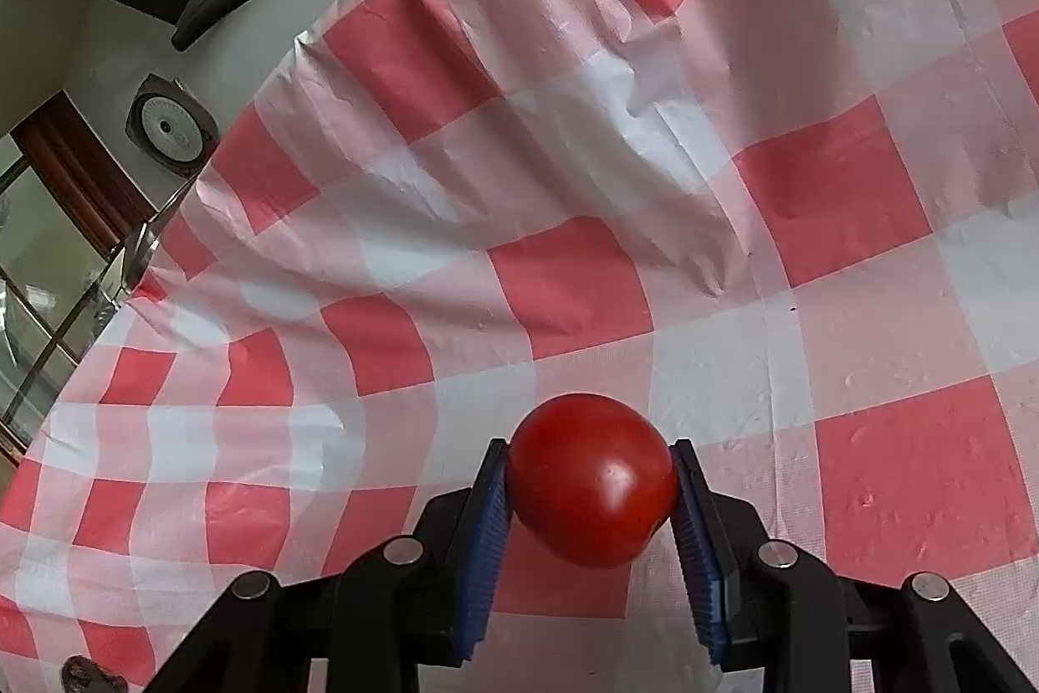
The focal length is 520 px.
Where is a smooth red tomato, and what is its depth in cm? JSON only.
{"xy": [589, 466], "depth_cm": 9.6}
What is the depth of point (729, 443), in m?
0.152
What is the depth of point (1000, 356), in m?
0.114
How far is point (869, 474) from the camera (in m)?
0.119
